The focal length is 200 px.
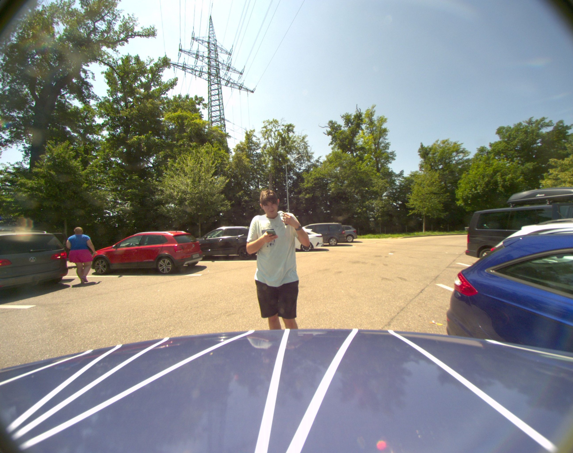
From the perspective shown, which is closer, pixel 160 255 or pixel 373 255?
pixel 160 255

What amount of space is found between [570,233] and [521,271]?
3052 mm

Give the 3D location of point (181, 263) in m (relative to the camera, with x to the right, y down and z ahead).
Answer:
(-3.65, 1.17, 6.92)

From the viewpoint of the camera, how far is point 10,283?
481cm

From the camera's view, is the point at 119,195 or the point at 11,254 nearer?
the point at 11,254

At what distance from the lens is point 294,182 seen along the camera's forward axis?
100 ft

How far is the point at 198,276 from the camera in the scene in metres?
7.12

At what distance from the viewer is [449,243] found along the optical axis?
1557cm

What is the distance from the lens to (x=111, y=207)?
1995 centimetres

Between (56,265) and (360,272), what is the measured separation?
29.9ft

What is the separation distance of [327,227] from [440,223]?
3312cm

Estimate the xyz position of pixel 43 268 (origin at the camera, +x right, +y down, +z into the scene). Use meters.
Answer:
(-6.54, 1.06, 5.38)

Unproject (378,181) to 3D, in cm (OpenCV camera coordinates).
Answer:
(1222, -630, 2711)

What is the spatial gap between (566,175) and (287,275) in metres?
22.8

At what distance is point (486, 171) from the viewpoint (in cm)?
2432

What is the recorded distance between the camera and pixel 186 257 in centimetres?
720

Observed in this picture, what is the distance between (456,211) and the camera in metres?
37.1

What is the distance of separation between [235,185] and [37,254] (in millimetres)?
20720

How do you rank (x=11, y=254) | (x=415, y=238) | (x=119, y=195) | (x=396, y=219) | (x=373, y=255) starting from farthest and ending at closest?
(x=396, y=219) > (x=119, y=195) > (x=415, y=238) > (x=373, y=255) > (x=11, y=254)

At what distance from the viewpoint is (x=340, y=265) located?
8.24 metres

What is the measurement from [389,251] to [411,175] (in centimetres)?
3570

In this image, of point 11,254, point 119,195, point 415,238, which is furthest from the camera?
point 119,195

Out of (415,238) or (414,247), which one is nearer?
(414,247)
